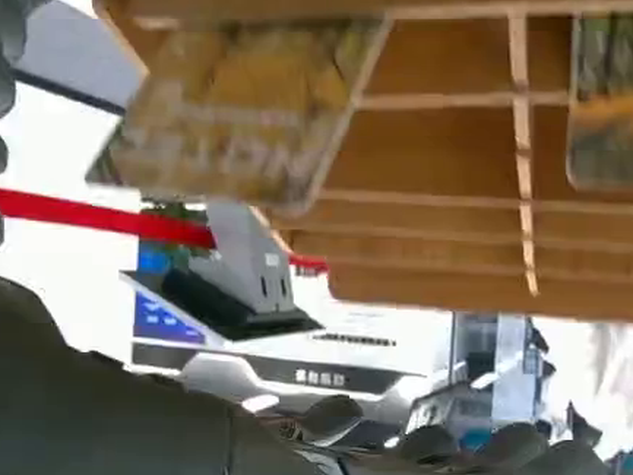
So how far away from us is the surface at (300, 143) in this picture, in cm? 13.3 centimeters.
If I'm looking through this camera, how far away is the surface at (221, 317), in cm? 136.0 centimeters.
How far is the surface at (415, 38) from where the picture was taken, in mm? 171 millimeters.
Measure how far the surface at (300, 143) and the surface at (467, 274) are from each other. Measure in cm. 15.4 centimeters.
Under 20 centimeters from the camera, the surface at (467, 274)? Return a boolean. False
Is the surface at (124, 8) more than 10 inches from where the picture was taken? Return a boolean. False
